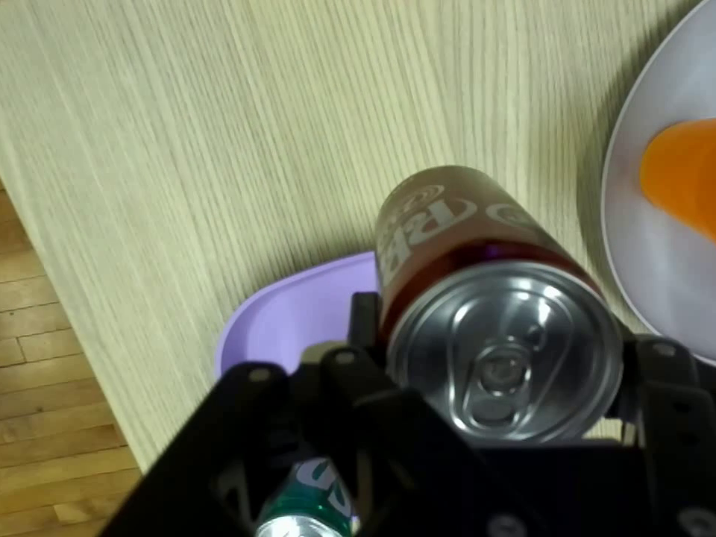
more distant: the point at (x=59, y=424) or the point at (x=617, y=380): The point at (x=59, y=424).
the point at (x=319, y=300) vs the point at (x=460, y=409) nearer camera: The point at (x=460, y=409).
camera-to-point at (x=262, y=68) distance: 13 inches.
direct distance the point at (x=460, y=409)–the point at (x=319, y=300): 9 inches.
